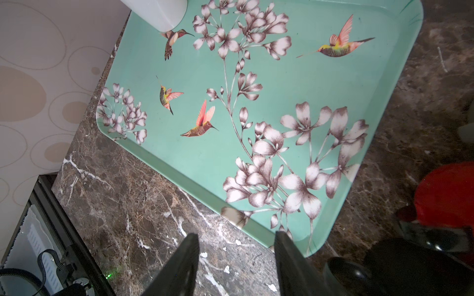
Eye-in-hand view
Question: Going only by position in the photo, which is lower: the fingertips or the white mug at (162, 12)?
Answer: the fingertips

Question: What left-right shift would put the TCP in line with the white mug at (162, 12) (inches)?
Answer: 5 inches to the left

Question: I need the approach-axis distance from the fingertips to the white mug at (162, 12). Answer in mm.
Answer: roughly 269 millimeters

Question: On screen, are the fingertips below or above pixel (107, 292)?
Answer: above

